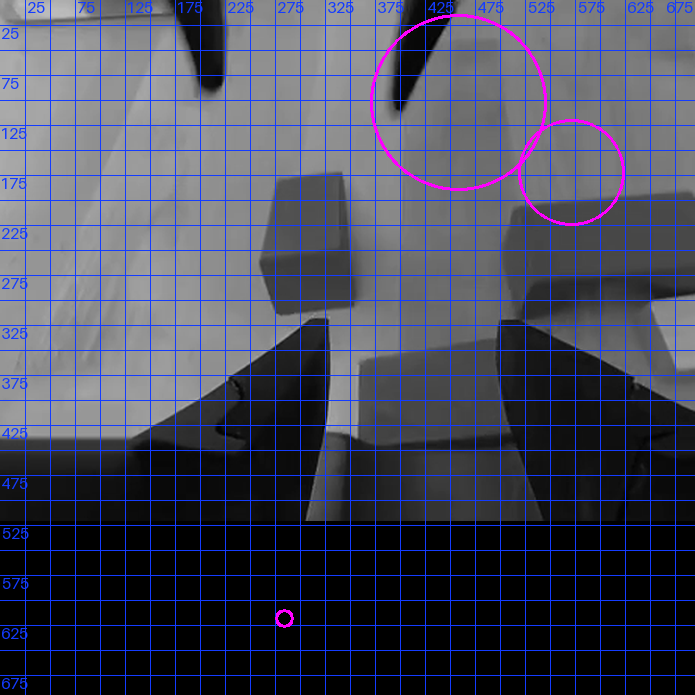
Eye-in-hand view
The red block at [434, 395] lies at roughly 149 millimetres from the camera.
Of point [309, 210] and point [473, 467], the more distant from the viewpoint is point [309, 210].
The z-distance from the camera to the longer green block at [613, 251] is 149 millimetres.
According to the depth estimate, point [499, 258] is 184 millimetres from the camera.
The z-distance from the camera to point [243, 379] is 77 millimetres.
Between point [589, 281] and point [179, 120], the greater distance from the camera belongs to point [179, 120].
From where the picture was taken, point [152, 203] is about 219 millimetres away.
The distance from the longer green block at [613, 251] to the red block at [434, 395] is 72 millimetres.
